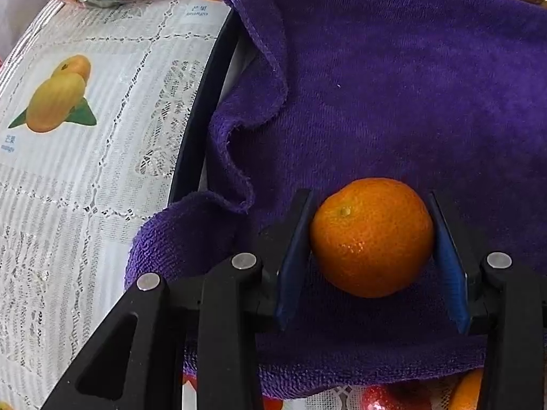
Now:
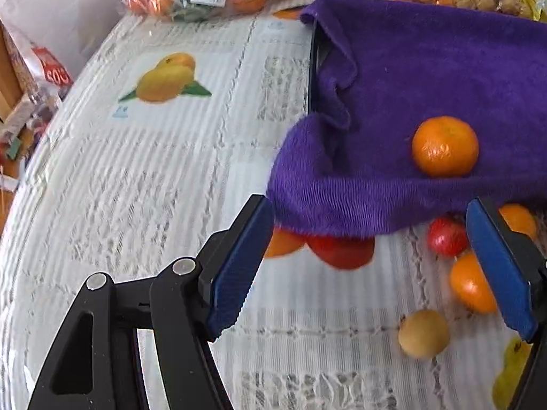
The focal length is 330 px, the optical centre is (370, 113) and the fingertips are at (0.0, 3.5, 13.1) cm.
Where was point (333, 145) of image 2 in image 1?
[225, 236]
